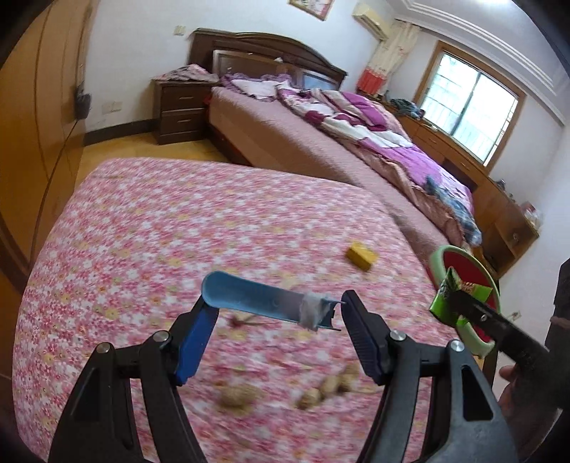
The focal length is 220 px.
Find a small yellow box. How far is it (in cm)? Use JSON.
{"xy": [362, 256], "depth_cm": 27.2}
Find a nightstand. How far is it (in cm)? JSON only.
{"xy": [180, 110], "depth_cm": 133.1}
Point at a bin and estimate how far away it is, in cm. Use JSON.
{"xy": [436, 258], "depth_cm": 32.3}
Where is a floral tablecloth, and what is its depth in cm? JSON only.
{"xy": [160, 232], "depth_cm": 22.5}
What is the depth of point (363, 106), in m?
1.41
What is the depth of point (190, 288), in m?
0.19
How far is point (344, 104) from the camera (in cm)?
145.5
